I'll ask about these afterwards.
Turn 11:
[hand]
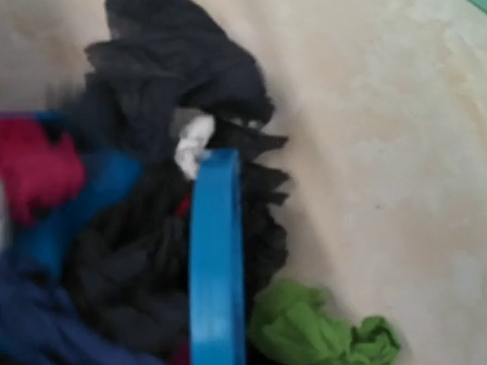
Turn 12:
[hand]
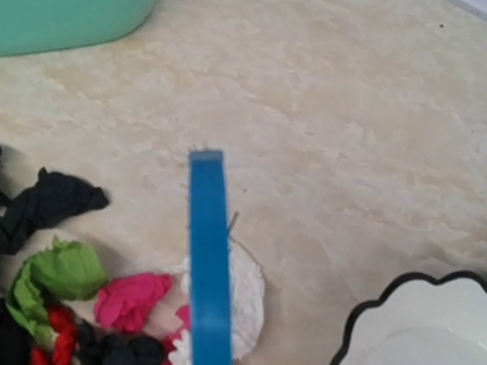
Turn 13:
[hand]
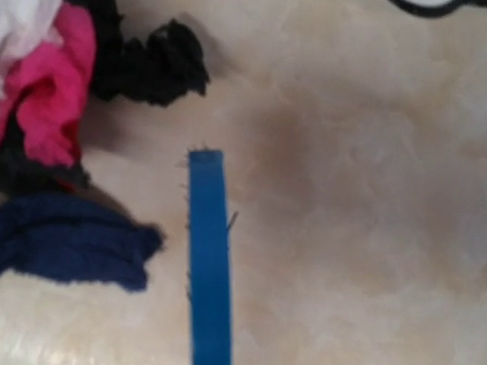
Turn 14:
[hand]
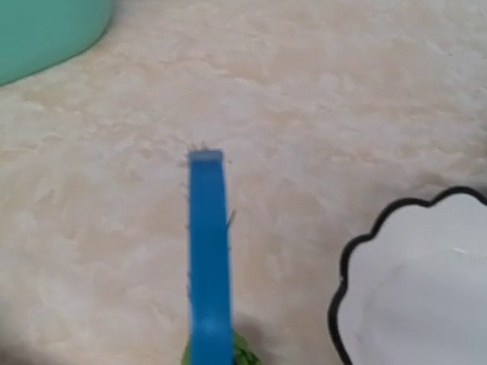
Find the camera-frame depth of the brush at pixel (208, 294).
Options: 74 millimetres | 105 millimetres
105 millimetres
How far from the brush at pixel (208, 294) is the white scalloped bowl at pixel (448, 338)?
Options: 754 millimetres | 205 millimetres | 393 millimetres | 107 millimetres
205 millimetres
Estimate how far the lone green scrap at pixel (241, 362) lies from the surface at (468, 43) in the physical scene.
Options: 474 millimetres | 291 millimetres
291 millimetres
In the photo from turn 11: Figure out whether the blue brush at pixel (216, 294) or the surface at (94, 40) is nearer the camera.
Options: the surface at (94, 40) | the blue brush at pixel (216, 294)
the blue brush at pixel (216, 294)
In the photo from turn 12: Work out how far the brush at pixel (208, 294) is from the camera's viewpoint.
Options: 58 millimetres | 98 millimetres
98 millimetres
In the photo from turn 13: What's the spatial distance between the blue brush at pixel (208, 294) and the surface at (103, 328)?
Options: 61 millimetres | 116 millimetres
116 millimetres
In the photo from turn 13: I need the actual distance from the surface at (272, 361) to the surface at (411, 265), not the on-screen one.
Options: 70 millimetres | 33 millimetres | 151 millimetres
70 millimetres
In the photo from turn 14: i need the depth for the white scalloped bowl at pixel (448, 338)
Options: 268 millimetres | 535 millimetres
268 millimetres
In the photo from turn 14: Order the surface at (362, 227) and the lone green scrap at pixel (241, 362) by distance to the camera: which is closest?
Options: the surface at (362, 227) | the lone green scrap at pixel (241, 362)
the lone green scrap at pixel (241, 362)
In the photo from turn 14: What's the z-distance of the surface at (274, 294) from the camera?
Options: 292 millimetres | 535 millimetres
292 millimetres
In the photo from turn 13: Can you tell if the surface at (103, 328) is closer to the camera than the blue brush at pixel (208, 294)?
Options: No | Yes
No
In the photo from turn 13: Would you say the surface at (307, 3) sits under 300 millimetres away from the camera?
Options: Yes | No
Yes
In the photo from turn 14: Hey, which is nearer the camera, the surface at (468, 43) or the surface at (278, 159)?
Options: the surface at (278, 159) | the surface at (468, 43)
the surface at (278, 159)
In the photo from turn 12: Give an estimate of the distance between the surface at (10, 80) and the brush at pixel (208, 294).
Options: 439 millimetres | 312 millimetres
312 millimetres
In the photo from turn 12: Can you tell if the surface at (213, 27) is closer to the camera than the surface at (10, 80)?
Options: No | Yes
No
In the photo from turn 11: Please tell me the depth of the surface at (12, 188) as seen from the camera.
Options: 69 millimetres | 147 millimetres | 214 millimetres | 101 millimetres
147 millimetres
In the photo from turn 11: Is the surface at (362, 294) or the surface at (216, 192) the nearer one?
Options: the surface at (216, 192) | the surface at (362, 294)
the surface at (216, 192)
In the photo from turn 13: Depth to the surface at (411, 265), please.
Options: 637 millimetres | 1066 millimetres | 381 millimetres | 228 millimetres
228 millimetres
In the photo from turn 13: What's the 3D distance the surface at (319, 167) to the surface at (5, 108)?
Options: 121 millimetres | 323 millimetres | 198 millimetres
121 millimetres
